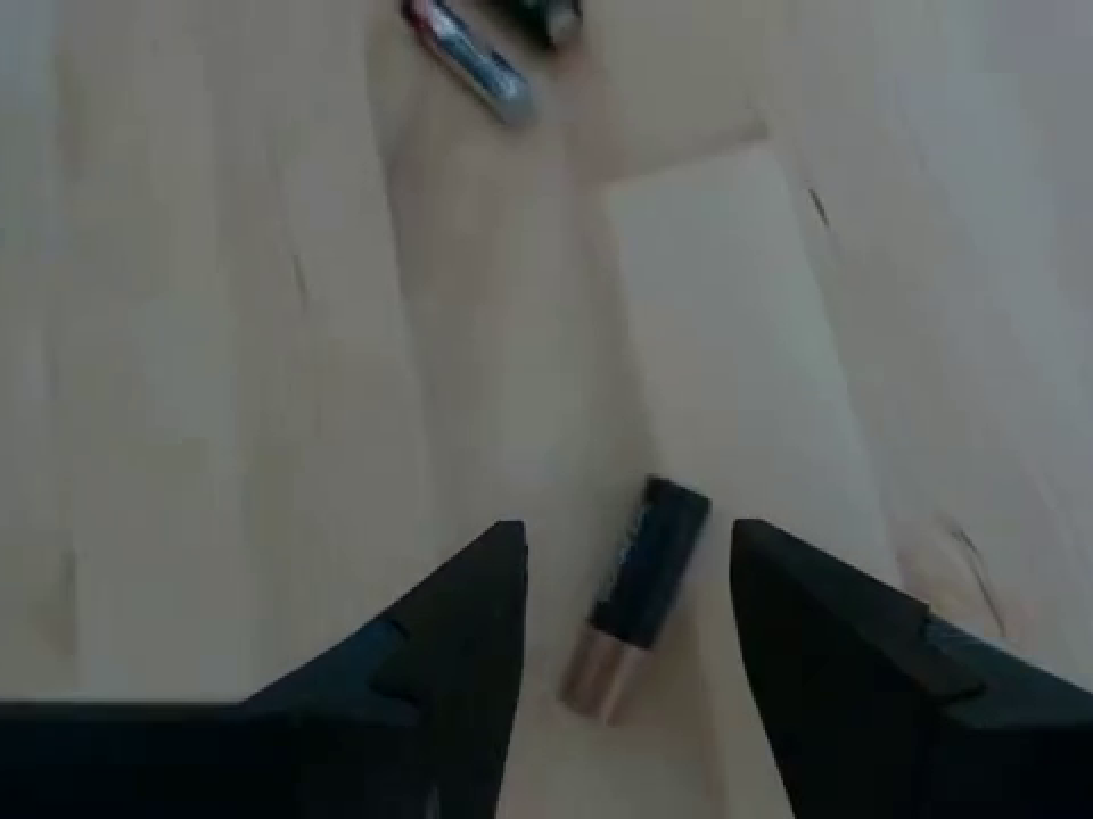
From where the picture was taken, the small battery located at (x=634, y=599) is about 14.4 cm away.
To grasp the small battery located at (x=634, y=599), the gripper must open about 1.4 cm.
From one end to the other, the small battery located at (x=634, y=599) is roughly 4.9 cm.
